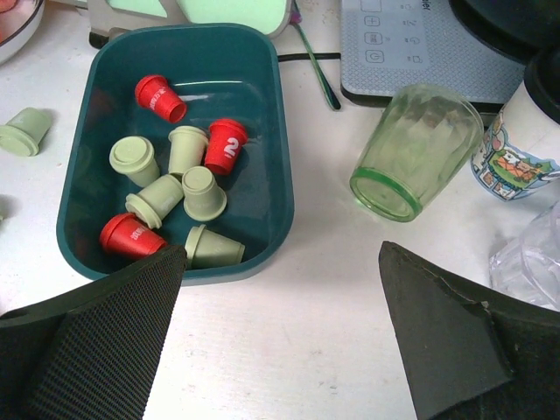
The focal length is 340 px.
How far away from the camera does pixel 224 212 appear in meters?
0.305

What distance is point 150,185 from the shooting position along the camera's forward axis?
284 millimetres

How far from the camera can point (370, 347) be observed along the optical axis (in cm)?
26.1

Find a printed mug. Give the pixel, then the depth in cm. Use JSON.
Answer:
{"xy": [525, 140], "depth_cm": 25.7}

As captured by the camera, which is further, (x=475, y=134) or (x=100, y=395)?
(x=475, y=134)

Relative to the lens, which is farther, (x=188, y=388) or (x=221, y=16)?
(x=221, y=16)

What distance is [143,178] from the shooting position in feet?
0.980

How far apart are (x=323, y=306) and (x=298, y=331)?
2.7 centimetres

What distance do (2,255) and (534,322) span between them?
1.195ft

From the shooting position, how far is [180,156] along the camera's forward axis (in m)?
0.300

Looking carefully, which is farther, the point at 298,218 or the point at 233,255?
the point at 298,218

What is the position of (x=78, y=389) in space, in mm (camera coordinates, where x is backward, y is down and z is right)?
(-73, 38, -44)

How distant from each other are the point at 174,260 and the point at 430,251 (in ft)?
0.762

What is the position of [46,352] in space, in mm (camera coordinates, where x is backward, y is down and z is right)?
(-63, 26, -44)

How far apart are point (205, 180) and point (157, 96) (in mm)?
116

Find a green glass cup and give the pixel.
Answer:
[416, 153]

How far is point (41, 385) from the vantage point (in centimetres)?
6.2

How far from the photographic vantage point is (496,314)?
7.3 centimetres

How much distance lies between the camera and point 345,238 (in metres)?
0.299
